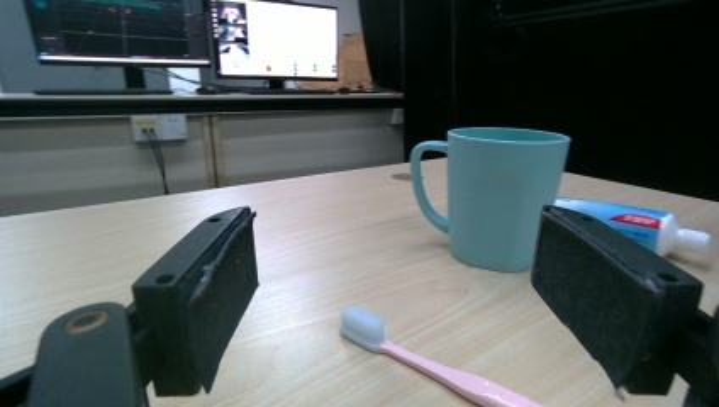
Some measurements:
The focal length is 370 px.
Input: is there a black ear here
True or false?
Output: false
